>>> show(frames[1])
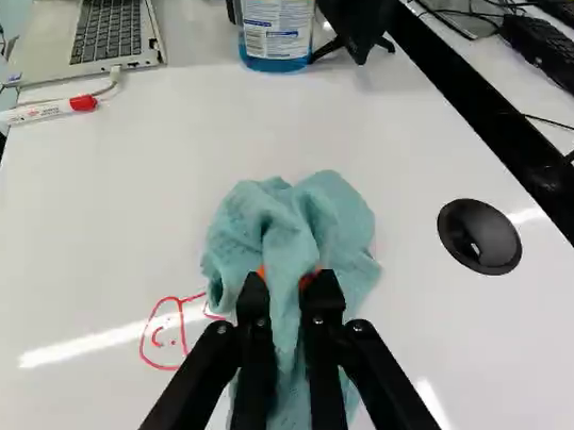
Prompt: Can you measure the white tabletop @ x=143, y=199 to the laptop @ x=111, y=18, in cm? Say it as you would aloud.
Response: thirty-eight centimetres

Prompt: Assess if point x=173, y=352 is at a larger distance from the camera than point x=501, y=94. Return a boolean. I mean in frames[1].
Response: false

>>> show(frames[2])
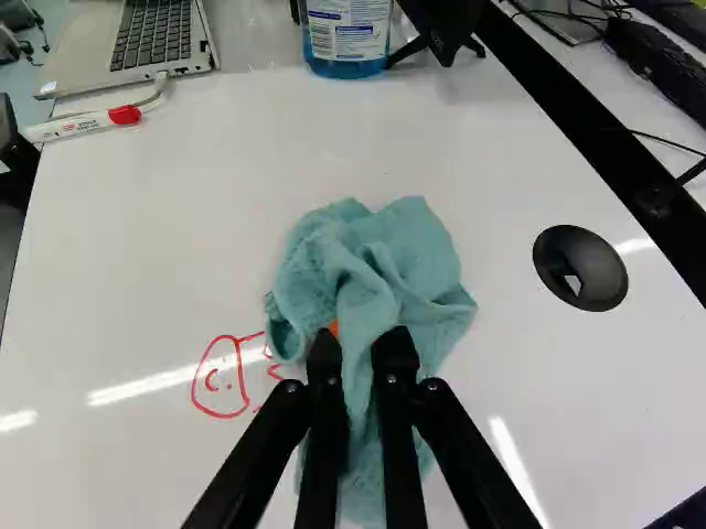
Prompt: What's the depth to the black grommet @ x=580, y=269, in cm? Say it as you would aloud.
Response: twenty-four centimetres

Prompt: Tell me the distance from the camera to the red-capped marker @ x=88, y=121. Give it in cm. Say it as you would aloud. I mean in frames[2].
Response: twenty-nine centimetres

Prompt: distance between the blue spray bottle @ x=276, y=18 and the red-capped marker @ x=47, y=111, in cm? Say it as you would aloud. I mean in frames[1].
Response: thirty-two centimetres

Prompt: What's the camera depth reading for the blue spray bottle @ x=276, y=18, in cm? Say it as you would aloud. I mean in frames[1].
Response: thirty-three centimetres

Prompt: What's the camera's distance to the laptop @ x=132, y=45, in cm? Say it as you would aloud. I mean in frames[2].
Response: thirty-four centimetres

